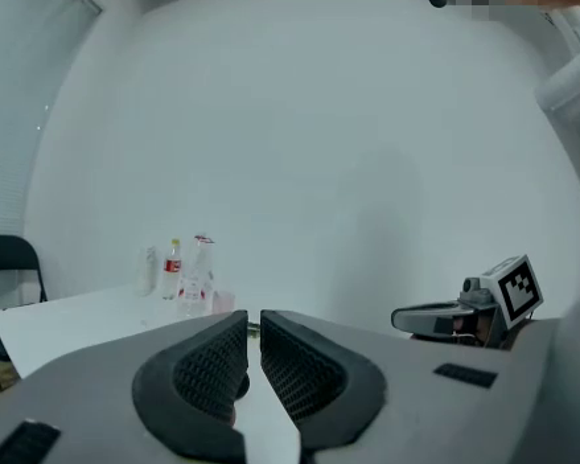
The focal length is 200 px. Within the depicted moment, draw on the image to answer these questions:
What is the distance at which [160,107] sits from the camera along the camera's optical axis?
0.737 metres

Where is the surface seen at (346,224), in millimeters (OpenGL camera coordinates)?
(193, 25, -680)

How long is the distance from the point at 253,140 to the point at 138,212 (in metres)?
0.608

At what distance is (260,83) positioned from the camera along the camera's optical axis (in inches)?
27.57

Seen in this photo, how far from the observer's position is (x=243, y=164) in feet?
2.313

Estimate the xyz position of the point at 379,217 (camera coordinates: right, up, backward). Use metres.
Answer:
(0.307, 0.046, -0.671)

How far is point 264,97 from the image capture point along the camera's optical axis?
698mm

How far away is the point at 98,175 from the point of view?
2.478ft

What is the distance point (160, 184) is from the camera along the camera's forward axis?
2.391 ft

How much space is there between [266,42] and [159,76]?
0.608 metres

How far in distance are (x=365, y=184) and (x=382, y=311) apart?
1.449 feet

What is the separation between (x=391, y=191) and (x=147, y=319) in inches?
36.35

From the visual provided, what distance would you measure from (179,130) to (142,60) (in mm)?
733

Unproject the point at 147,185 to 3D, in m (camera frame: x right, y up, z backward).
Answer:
(-0.633, 0.201, -0.734)

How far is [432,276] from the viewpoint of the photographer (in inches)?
25.97

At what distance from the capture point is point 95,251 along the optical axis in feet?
2.440

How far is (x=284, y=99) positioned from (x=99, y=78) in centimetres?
133.0

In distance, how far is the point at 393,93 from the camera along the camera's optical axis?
660 millimetres
